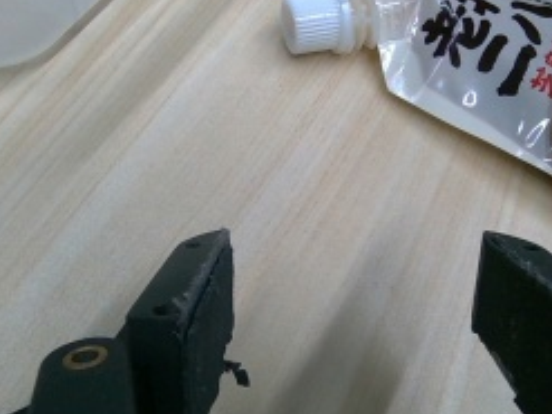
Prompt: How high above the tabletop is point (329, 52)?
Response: About 0.0 cm.

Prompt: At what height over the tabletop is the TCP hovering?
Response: About 2.0 cm.

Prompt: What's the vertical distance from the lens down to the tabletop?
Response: About 12.5 cm.

